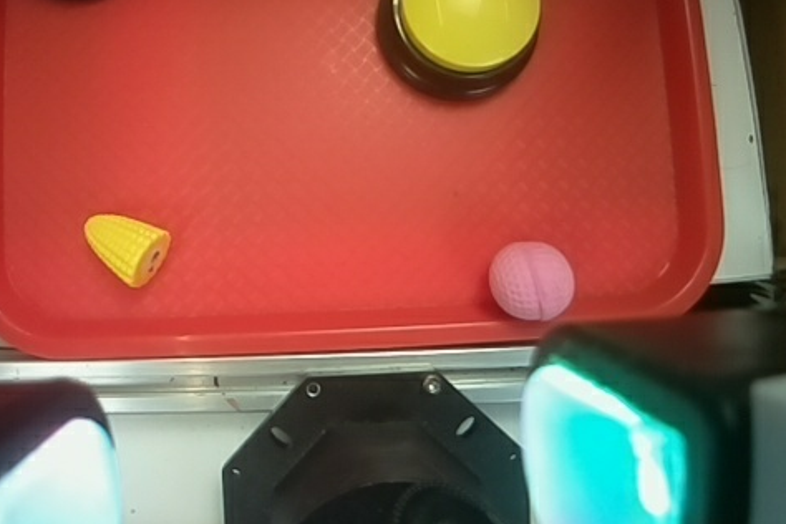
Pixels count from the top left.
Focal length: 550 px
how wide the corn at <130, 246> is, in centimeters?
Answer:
It's about 2.7 centimeters across.
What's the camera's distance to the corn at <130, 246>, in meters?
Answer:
Looks like 0.268 meters.
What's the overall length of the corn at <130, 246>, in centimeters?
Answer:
4.3 centimeters.
